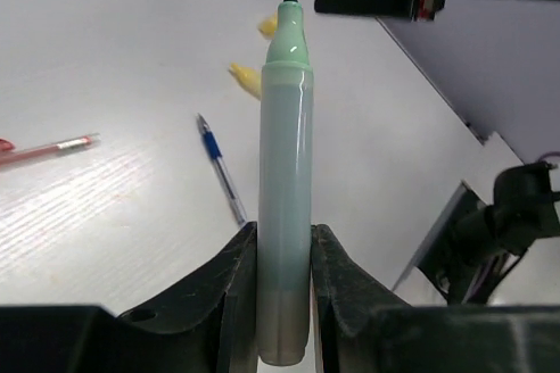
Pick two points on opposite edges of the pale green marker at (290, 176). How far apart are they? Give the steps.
Actual size ≈ 1.4 cm
Edges: (260, 176), (311, 177)
Size in pixels = sqrt((311 - 260)^2 + (177 - 176)^2) = 51 px
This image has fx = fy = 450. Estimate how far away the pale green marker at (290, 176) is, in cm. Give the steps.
Depth = focal length * actual size / size in pixels = 450 * 1.4 / 51 = 12.4 cm
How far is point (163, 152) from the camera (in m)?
0.42
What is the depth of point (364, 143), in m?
0.60
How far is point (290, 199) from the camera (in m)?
0.12
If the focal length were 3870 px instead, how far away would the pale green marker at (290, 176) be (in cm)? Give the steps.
Depth = focal length * actual size / size in pixels = 3870 * 1.4 / 51 = 106.2 cm
